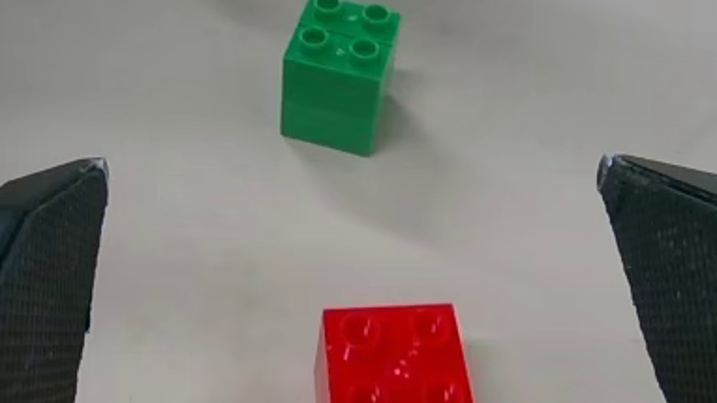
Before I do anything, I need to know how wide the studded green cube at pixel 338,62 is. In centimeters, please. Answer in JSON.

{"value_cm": 3.1}

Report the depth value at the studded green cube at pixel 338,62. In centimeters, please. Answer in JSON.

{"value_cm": 22.0}

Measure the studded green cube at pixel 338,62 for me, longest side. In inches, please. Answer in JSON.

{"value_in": 1.8}

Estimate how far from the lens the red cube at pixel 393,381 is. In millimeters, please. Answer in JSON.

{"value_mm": 157}

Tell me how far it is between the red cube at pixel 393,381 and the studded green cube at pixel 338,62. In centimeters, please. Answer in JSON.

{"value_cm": 9.5}

